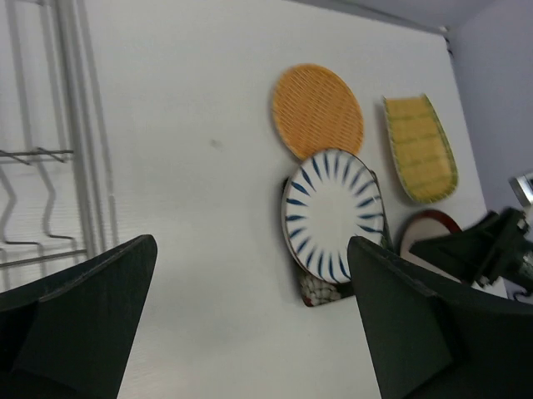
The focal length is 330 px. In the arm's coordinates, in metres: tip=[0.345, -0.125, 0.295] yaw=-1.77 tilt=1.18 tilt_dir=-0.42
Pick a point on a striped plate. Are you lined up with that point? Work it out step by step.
Striped plate: pixel (331, 205)
Going straight down, the gripper lands at: (149, 266)
Error right in the image ≈ 0.253 m
Error up in the image ≈ 0.096 m
Image right, in the arm's axes = (cos(yaw), sin(yaw)) = (cos(-1.77), sin(-1.77)) = (-0.198, -0.980)
Image up, in the arm's axes = (-sin(yaw), cos(yaw)) = (0.980, -0.198)
Move = error right × image right + error up × image up = 0.253 × (-0.198, -0.980) + 0.096 × (0.980, -0.198) = (0.044, -0.267) m
Goal = tip + move = (0.345, -0.125) + (0.044, -0.267) = (0.389, -0.392) m
Distance to move = √(0.044² + (-0.267)²) = 0.271 m
Lined up (within 0.02 m)? 0.271 ≥ 0.02, so no
